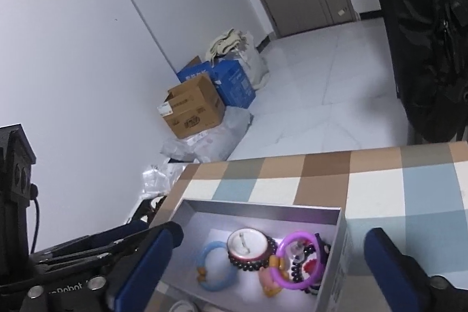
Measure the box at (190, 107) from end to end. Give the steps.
Physical span ≈ 29.3 cm
Edges: (165, 121), (218, 94)
Span in the image = √((218 − 165)² + (121 − 94)²) = 59 px
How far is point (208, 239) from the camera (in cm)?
29.5
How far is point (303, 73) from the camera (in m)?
1.548
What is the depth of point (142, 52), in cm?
110.4
